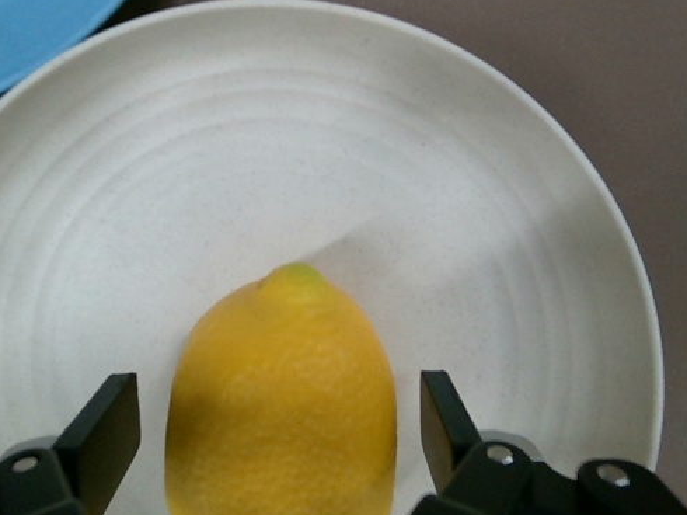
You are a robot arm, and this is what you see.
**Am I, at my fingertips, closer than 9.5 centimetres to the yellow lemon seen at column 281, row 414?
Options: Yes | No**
Yes

